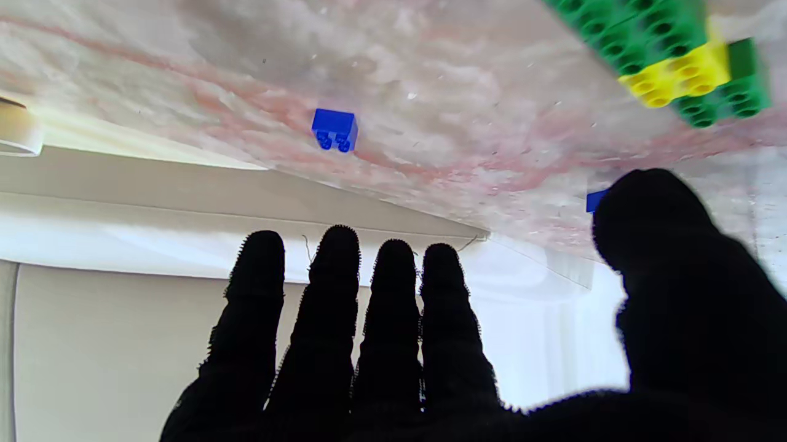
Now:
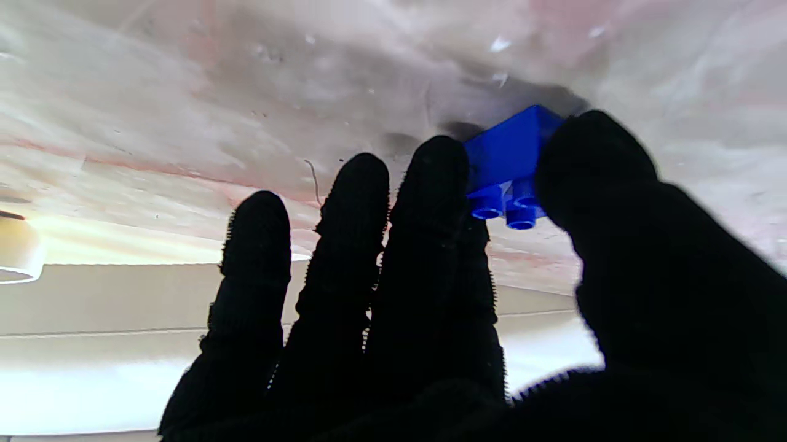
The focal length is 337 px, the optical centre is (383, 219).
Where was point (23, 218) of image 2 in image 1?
[24, 107]
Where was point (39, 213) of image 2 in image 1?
[39, 104]
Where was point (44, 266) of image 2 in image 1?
[43, 146]
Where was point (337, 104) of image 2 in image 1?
[255, 19]
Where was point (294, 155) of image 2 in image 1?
[236, 55]
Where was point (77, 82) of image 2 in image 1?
out of view
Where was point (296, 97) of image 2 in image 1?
[233, 12]
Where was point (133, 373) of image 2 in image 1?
[114, 233]
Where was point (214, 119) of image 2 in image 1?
[187, 22]
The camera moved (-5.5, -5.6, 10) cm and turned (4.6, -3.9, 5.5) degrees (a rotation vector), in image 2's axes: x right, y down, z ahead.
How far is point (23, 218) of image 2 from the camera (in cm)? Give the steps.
Match in image 1: (24, 107)
Lens distortion: too large to triangulate
Depth by eye ≈ 30.8 cm
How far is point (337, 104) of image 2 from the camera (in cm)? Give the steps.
Match in image 1: (255, 19)
Lens distortion: small
With the camera's turn undone = (255, 19) rotated by (-4.6, 3.9, -5.5) degrees = (269, 69)
Parallax in x = 269 - 337 = -68 px
Pixels from centre = 269 - 383 = -114 px
Depth = (focal length · move right - pixels from centre · move ahead) / parallax = (337 · (-5.5) - (-114) · 10) / (-68) = (-1853.5 - (-1140)) / (-68) = -713.5 / (-68) = 10.5 cm
